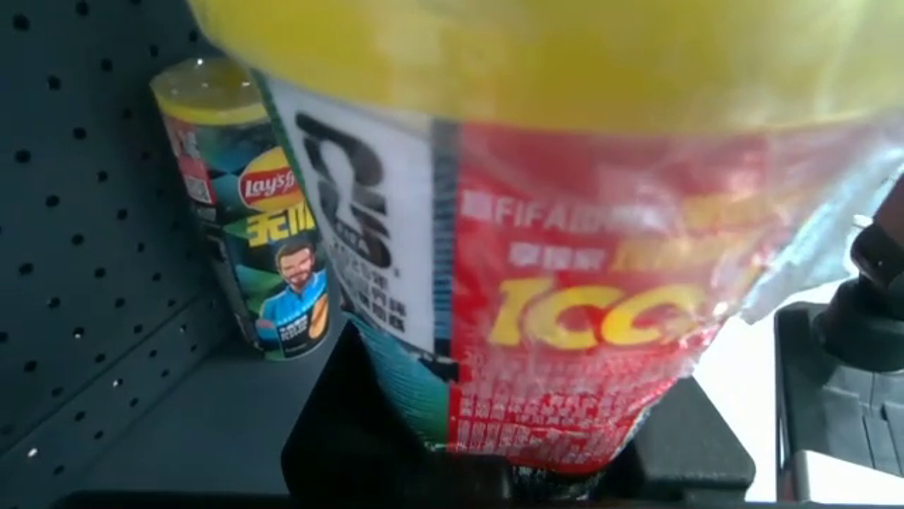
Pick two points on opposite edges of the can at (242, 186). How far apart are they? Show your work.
True span ≈ 19.2 cm
Endpoints: (197, 60), (303, 352)
Span in the image = √((303 - 197)² + (352 - 60)²) = 311 px
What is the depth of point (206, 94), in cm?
22.0
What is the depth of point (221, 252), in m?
0.266
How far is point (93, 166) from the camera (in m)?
0.226
